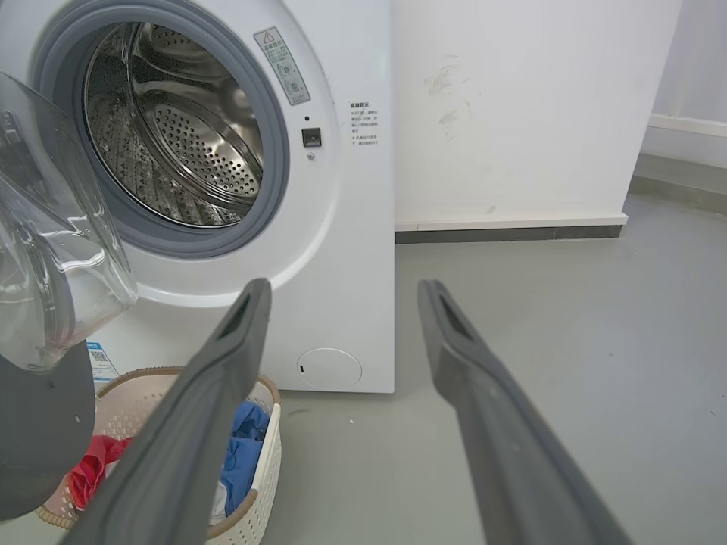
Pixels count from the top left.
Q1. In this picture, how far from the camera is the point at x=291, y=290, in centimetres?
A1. Approximately 55.3 centimetres.

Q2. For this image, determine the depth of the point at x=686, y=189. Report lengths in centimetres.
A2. It's roughly 129.7 centimetres from the lens.

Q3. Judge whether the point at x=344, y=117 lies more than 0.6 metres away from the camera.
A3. no

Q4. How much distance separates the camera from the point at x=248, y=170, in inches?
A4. Approximately 33.7 inches.

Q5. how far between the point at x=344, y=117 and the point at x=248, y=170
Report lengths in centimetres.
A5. Around 51.0 centimetres, point to point.

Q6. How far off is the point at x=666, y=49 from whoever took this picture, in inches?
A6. Approximately 34.3 inches.

